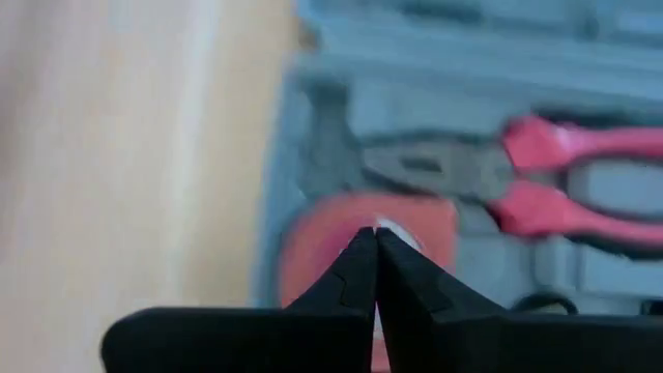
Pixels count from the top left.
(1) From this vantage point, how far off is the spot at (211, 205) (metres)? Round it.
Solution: around 0.15 meters
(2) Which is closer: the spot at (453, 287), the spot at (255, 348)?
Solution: the spot at (255, 348)
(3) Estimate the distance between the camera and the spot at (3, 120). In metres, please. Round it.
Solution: around 0.14 meters
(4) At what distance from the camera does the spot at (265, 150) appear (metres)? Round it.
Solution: around 0.15 meters
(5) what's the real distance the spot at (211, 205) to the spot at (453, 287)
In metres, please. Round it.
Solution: around 0.11 meters
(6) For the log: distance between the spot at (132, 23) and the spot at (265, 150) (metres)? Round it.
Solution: around 0.09 meters
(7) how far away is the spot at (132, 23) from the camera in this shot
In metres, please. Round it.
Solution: around 0.16 meters
